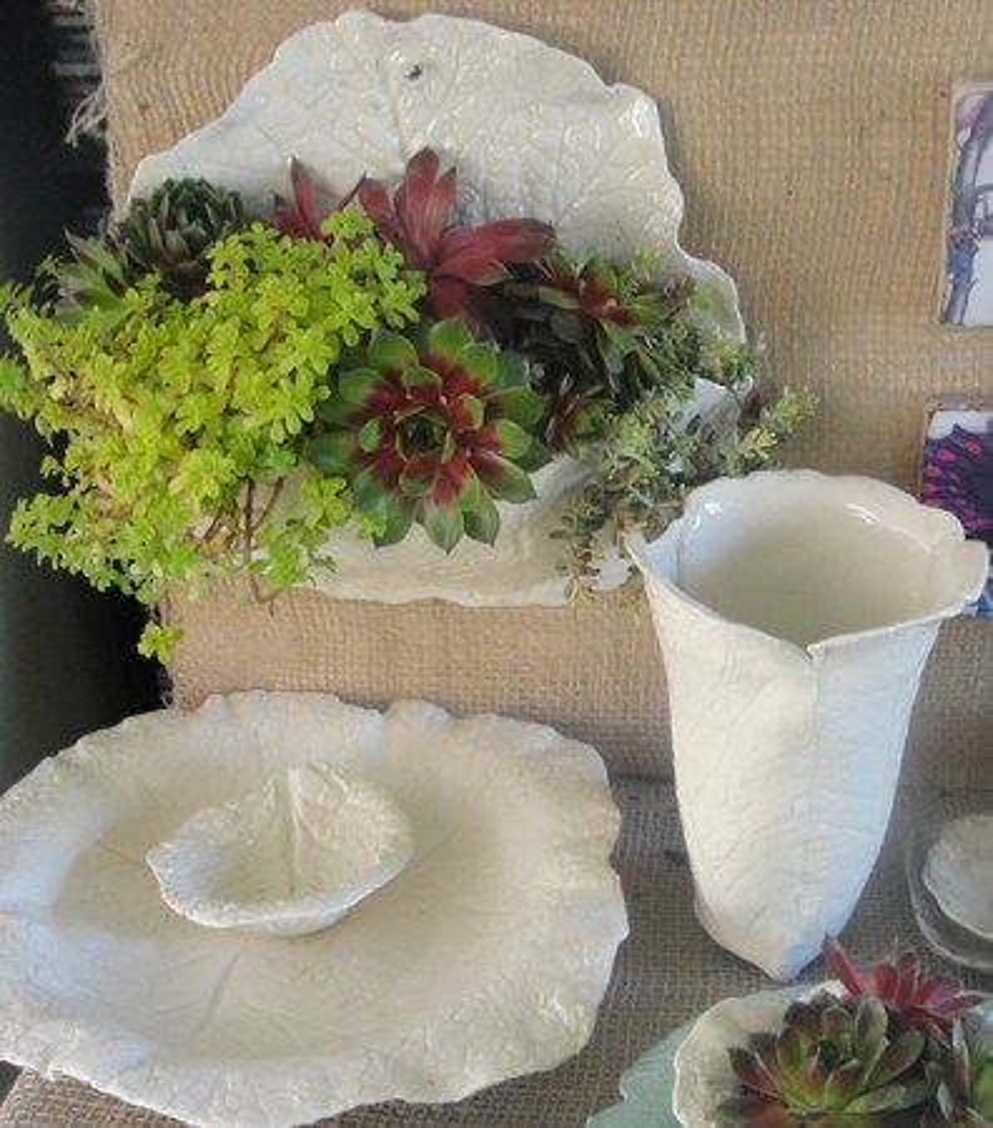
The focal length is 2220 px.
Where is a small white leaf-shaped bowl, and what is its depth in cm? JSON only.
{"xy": [284, 853], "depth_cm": 103.0}
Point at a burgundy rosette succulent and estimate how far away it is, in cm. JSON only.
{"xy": [432, 434], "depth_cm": 91.4}
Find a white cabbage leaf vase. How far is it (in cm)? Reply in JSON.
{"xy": [502, 174], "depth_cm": 99.5}
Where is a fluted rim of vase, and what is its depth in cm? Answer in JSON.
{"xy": [833, 495], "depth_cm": 97.1}
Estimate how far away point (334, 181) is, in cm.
100.4
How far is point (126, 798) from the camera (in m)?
1.061
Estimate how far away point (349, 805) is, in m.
1.031
